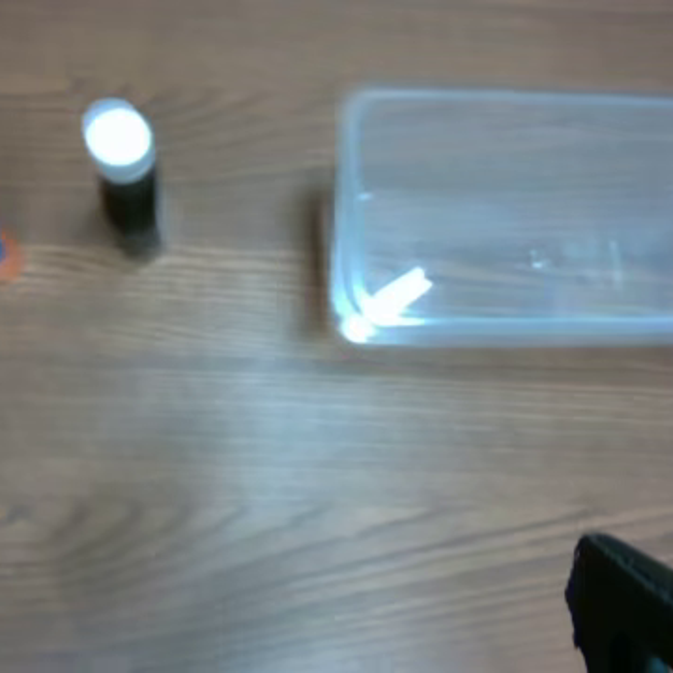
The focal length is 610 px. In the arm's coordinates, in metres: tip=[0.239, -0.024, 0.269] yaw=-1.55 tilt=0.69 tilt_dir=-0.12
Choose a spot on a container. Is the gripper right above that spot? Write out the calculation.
Container: pixel (559, 217)
Where the gripper would land: (219, 498)
Gap right in the image ≈ 0.236 m
Gap up in the image ≈ 0.195 m
Image right, in the arm's axes = (cos(yaw), sin(yaw)) = (cos(-1.55), sin(-1.55)) = (0.021, -1.000)
Image up, in the arm's axes = (-sin(yaw), cos(yaw)) = (1.000, 0.021)
Move = gap right * image right + gap up * image up = 0.236 * (0.021, -1.000) + 0.195 * (1.000, 0.021) = (0.200, -0.232) m
New position = tip + move = (0.239, -0.024) + (0.200, -0.232) = (0.439, -0.256) m
Distance to move = sqrt(0.200^2 + (-0.232)^2) = 0.306 m
Lined up (within 0.02 m)? 0.306 >= 0.02, so no
